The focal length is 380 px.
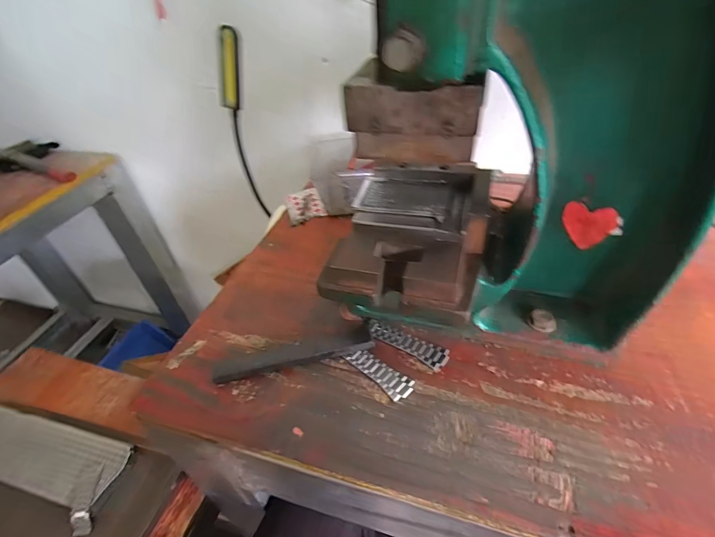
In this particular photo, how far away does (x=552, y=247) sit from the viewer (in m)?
0.338

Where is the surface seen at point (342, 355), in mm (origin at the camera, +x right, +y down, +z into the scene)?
(-14, 84, 369)

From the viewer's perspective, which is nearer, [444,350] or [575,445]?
[575,445]

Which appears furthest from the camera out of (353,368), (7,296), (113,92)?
(7,296)

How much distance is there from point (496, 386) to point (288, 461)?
18.7cm

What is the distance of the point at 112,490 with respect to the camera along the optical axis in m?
0.508

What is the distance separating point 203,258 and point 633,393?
1076mm

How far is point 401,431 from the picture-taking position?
0.311 metres

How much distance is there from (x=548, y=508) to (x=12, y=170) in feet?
3.577

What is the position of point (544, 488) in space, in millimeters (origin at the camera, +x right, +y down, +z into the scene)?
(132, 155, 271)

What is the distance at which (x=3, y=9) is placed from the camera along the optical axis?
72.9 cm

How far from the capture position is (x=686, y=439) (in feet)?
0.938

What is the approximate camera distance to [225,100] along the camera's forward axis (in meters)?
0.438

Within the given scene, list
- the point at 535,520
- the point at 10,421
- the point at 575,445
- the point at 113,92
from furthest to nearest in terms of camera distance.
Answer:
the point at 113,92, the point at 10,421, the point at 575,445, the point at 535,520

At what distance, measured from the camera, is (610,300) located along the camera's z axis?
34.5 cm

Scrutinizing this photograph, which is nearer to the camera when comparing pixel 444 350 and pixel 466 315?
pixel 466 315

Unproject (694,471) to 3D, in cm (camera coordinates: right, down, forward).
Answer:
(23.7, 14.3, 27.0)

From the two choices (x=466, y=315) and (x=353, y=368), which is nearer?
(x=466, y=315)

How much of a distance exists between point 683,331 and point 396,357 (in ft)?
0.850

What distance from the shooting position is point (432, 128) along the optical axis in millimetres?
286

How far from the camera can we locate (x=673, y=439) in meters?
0.288

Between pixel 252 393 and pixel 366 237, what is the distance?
177mm

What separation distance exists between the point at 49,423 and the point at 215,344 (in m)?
0.366
